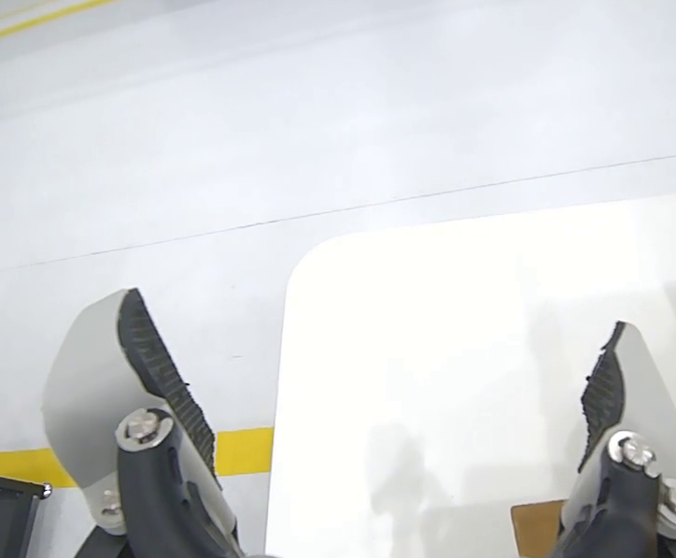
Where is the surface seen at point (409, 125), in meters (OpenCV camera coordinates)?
(0.227, -0.486, 1.431)

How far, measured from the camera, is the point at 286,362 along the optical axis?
31.3 cm

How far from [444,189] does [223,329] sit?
2.338 ft

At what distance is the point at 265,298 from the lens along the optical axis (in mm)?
1198

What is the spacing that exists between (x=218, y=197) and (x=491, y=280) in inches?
49.62

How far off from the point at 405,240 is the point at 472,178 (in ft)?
3.27

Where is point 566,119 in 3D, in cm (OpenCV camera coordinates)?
(68.5, -48.4, 130.0)

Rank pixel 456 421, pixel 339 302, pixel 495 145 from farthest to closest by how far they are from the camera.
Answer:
1. pixel 495 145
2. pixel 339 302
3. pixel 456 421

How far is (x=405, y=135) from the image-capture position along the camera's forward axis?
141.1 cm

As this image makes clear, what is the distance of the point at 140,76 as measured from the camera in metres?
1.98

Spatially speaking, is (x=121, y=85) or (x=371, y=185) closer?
(x=371, y=185)

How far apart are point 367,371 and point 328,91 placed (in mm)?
1515

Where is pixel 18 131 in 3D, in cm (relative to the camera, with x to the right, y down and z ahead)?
(-133.4, -61.5, 197.7)

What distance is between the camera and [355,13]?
6.161ft

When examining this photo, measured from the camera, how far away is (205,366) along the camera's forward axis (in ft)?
3.73

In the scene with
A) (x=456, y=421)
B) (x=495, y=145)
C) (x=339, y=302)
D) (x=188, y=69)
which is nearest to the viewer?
(x=456, y=421)

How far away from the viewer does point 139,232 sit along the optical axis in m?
1.46

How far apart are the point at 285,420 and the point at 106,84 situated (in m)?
2.16

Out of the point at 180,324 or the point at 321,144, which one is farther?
the point at 321,144

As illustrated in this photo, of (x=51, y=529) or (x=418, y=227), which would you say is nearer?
(x=418, y=227)

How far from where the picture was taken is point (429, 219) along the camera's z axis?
3.971ft

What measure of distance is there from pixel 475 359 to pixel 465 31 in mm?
1716

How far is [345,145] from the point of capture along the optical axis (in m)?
1.45
